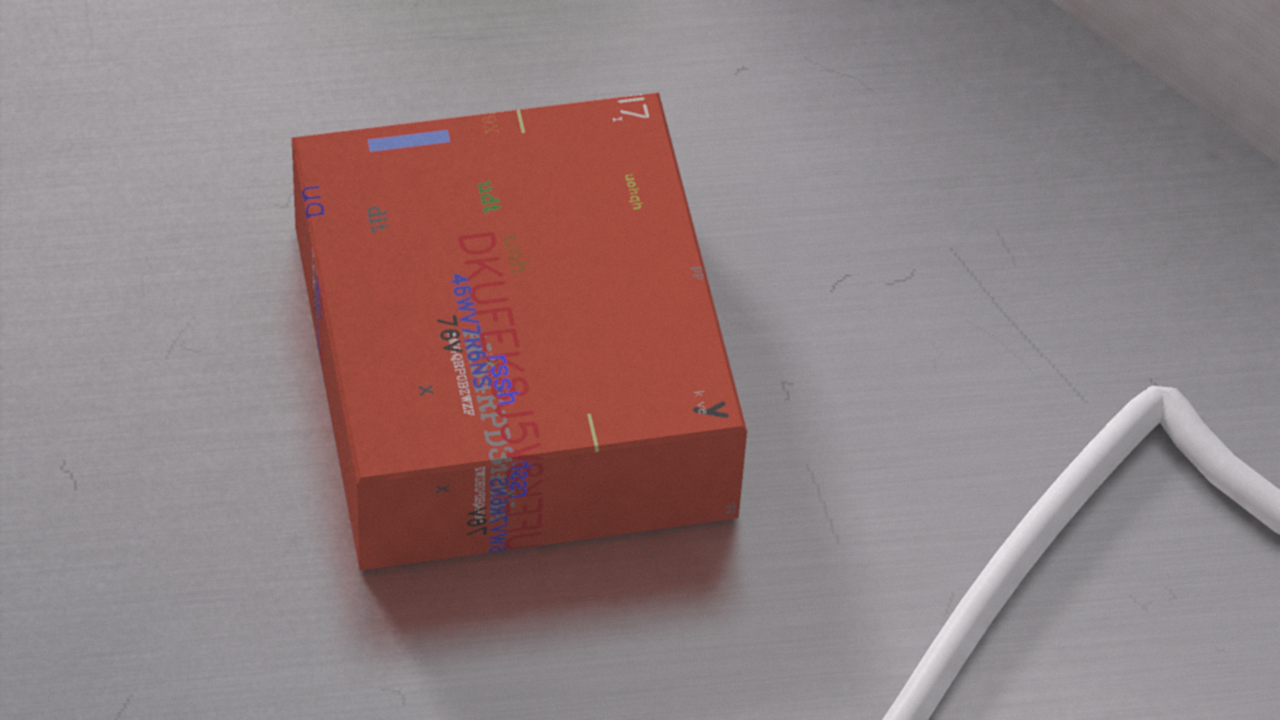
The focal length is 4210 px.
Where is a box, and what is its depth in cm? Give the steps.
Pixel: (515, 331)
Endpoints: (491, 113), (550, 543)
Size in the image = √((550 - 491)² + (543 - 113)²) = 434 px
Physical size ≈ 8.6 cm
Depth = focal length · physical size / size in the image = 4210 · 8.6 / 434 = 83.4 cm
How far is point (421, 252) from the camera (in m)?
0.781
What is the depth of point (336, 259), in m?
0.779
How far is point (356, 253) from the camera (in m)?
0.780
